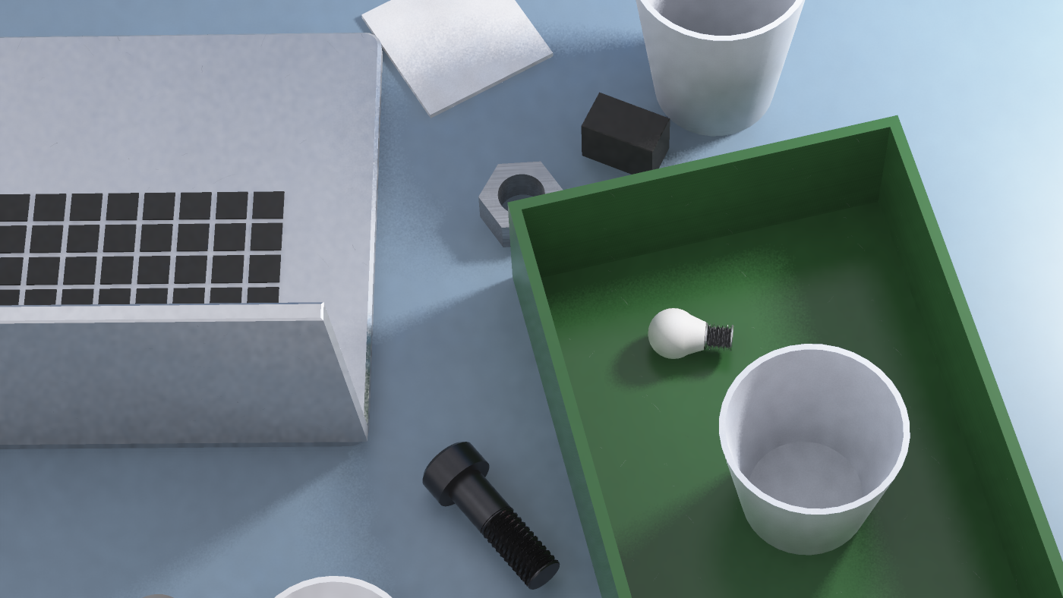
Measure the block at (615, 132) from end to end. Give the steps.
Actual span ~ 4.6 cm
Opposite edges: (584, 121), (666, 152)
Span in the image = sqrt((666 - 584)**2 + (152 - 121)**2) = 88 px
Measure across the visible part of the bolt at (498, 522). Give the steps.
Actual span ~ 8.2 cm
Opposite edges: (438, 453), (548, 580)
Span in the image = sqrt((548 - 438)**2 + (580 - 453)**2) = 168 px
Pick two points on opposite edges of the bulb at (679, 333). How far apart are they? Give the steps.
Actual span ~ 4.2 cm
Opposite edges: (648, 333), (733, 333)
Span in the image = 733 - 648 = 85 px
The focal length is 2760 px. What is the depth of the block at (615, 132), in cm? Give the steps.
Depth = focal length * actual span / span in the image = 2760 * 4.6 / 88 = 144.3 cm
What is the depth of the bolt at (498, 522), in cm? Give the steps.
Depth = focal length * actual span / span in the image = 2760 * 8.2 / 168 = 134.7 cm
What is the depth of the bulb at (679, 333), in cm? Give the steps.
Depth = focal length * actual span / span in the image = 2760 * 4.2 / 85 = 136.4 cm
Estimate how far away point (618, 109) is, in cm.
143.3
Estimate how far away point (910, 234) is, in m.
1.381
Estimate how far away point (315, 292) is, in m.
1.406
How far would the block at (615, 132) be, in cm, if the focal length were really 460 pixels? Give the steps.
Depth = focal length * actual span / span in the image = 460 * 4.6 / 88 = 24.0 cm
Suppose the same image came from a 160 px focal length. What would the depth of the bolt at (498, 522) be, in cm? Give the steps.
Depth = focal length * actual span / span in the image = 160 * 8.2 / 168 = 7.8 cm
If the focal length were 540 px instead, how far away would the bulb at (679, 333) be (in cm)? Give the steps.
Depth = focal length * actual span / span in the image = 540 * 4.2 / 85 = 26.7 cm
